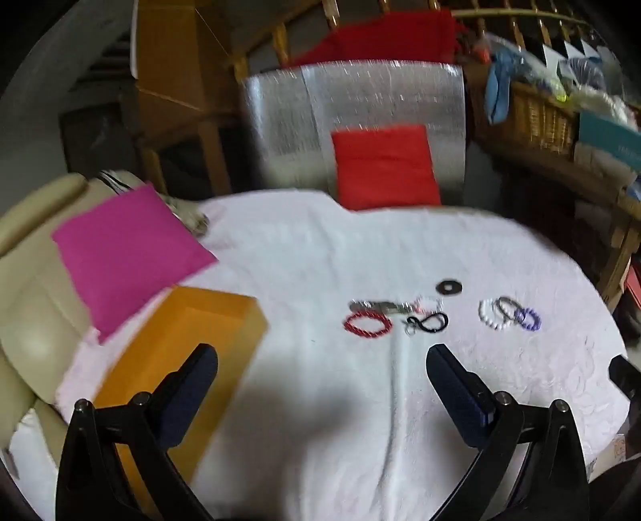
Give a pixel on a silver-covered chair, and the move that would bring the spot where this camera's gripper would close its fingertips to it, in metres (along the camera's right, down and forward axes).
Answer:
(353,108), offset (0.143, -0.752, 0.746)

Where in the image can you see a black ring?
[449, 286]

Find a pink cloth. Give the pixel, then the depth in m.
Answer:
(128,252), 0.475 m

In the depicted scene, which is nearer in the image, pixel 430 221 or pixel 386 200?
pixel 430 221

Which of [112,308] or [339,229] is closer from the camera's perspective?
[112,308]

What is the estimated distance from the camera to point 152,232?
537 mm

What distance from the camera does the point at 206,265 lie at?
0.612m

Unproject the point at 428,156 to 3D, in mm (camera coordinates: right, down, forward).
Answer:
(456, -498, 871)

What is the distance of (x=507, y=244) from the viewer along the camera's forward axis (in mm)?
496

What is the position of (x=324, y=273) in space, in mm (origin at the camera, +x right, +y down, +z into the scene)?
(9, -3, 497)

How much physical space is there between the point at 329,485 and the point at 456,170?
1210mm

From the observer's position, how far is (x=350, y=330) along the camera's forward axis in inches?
14.41

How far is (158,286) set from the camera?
1.673 feet

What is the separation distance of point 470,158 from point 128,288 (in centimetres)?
136.7

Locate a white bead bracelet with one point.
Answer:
[492,312]

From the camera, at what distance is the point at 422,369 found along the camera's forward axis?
28.5 centimetres

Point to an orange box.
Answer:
(185, 351)

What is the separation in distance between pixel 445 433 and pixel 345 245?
0.460 m

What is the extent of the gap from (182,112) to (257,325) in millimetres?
989

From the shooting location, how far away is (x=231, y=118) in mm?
907

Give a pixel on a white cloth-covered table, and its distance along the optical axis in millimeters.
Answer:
(321, 248), 588 millimeters

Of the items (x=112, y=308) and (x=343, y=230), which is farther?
(x=343, y=230)

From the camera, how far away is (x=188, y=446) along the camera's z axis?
199mm
